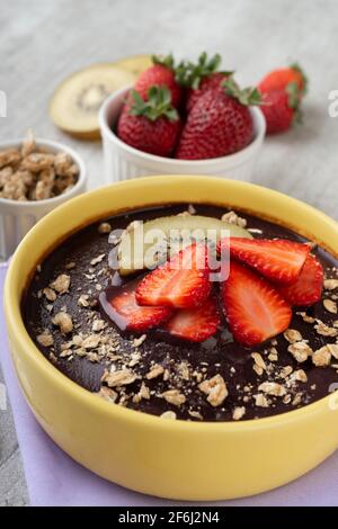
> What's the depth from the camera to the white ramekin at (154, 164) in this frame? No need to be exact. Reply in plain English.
About 586 mm from the camera.
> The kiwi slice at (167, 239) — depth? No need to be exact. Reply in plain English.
Roughly 491 mm.
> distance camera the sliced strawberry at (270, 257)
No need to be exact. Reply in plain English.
About 466 mm.
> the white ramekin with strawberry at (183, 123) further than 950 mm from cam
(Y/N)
N.
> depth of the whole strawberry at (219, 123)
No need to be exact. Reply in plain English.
The depth is 584 mm.
